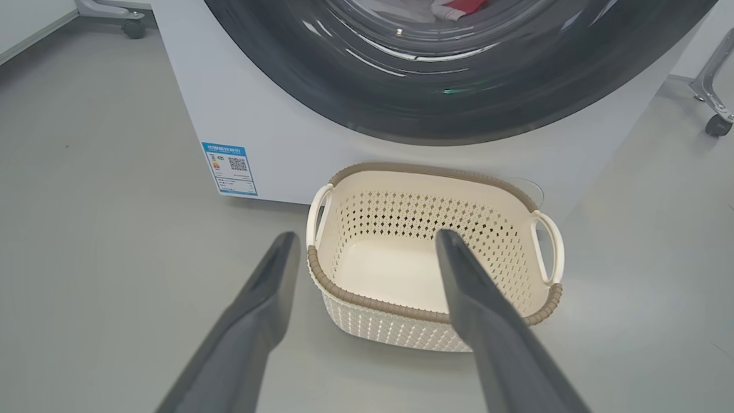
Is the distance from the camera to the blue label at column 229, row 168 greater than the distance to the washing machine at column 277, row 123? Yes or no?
yes
